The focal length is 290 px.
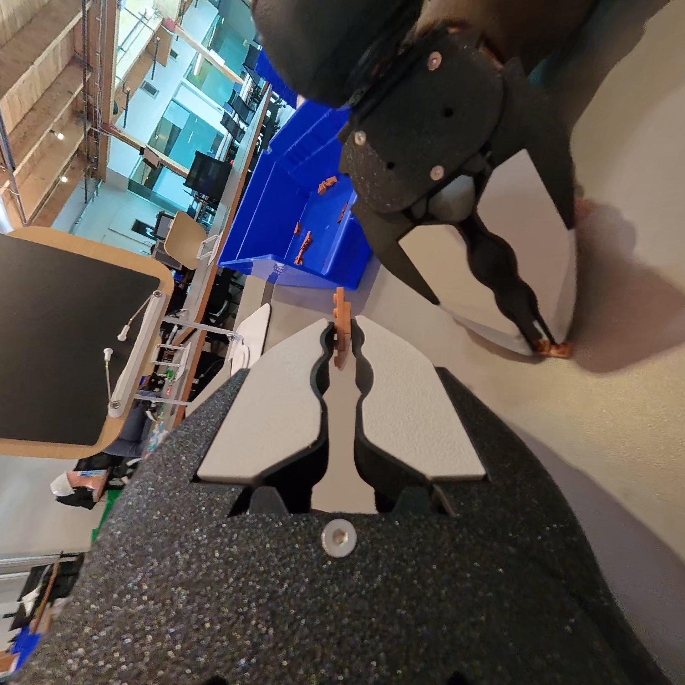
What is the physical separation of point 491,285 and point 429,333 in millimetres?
82

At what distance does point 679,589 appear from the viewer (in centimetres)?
10.1

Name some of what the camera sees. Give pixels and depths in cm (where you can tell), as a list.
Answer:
- pale table [519, 426]
- blue bin [282, 207]: 51.4 cm

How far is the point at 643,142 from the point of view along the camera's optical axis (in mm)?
152

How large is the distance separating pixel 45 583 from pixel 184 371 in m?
4.795

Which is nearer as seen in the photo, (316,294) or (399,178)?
(399,178)

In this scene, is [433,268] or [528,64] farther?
[528,64]

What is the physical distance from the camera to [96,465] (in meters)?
2.948

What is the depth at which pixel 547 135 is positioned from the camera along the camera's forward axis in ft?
0.388

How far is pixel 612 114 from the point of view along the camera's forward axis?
0.169 metres

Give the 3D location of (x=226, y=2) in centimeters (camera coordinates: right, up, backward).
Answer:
(-193.2, 567.6, -479.5)

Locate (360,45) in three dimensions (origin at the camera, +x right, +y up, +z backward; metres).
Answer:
(0.005, 0.077, -0.074)

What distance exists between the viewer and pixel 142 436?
6.648 feet

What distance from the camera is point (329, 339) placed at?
122 mm

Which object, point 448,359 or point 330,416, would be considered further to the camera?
point 330,416

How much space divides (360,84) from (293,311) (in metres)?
0.338

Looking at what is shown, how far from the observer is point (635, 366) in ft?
0.418

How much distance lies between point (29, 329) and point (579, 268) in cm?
64.3
